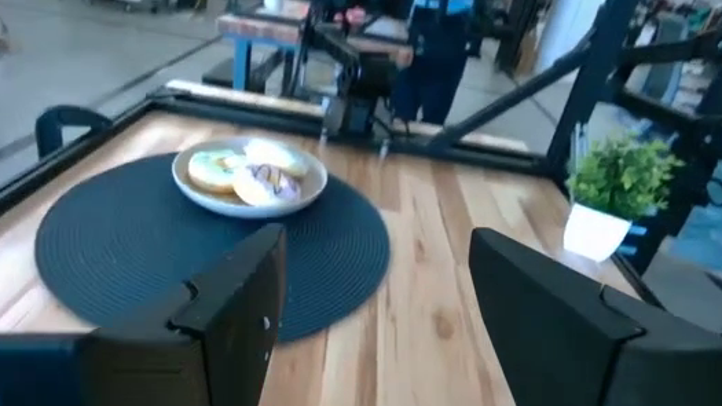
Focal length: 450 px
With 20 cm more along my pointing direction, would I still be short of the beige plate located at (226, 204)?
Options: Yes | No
Yes
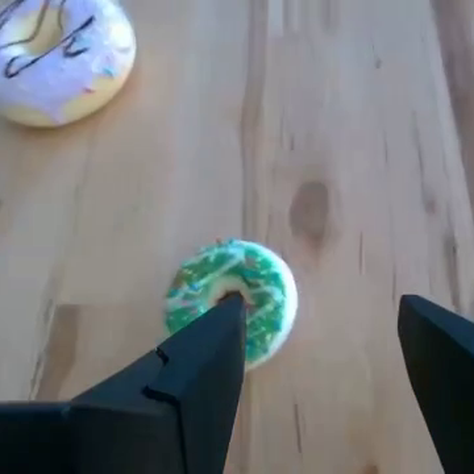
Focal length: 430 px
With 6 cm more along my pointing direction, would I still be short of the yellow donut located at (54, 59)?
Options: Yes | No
Yes
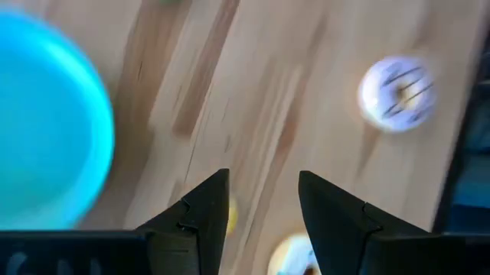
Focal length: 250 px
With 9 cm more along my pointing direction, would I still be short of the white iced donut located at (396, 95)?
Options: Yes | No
Yes
